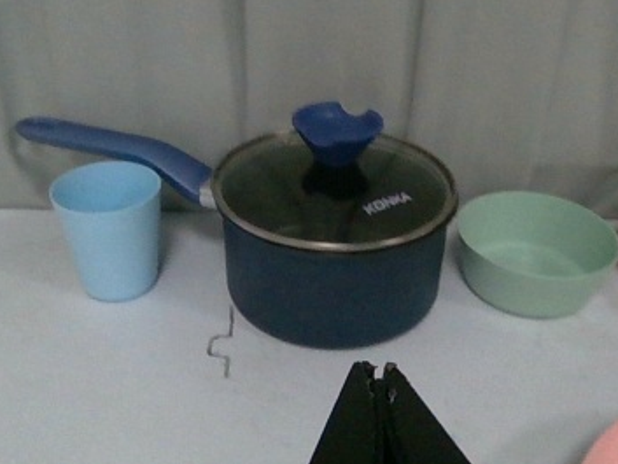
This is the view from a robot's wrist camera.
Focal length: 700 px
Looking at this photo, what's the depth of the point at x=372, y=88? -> That's 530 mm.
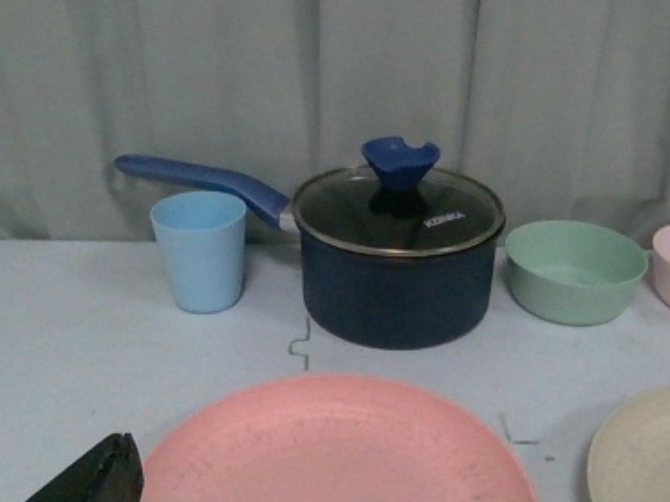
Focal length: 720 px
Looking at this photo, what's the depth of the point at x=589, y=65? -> That's 591 mm.
